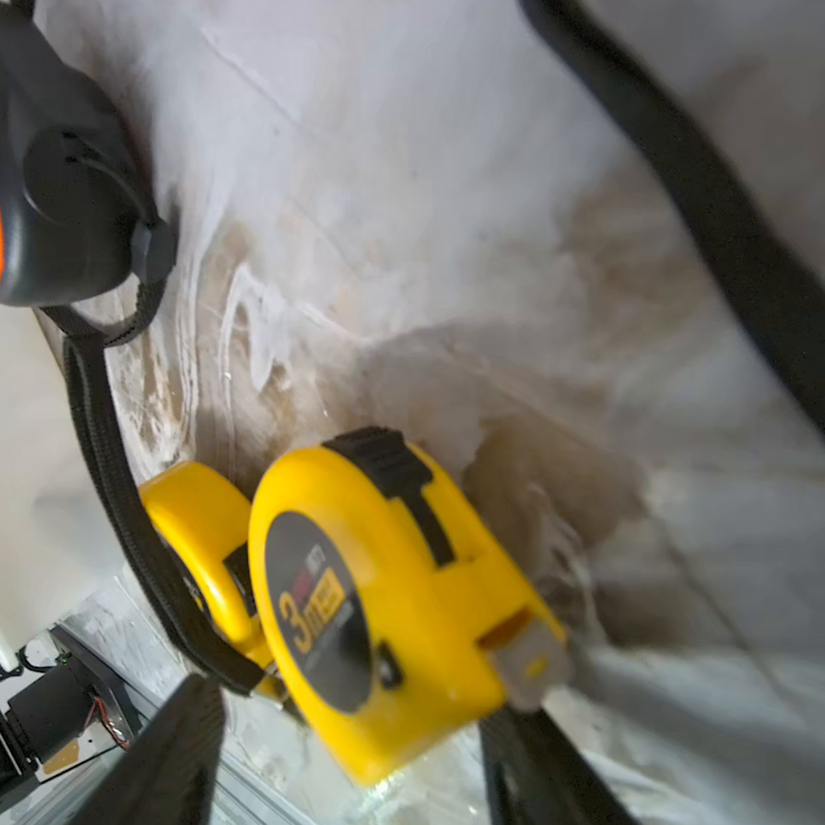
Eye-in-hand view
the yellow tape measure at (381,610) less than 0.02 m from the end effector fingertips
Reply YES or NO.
NO

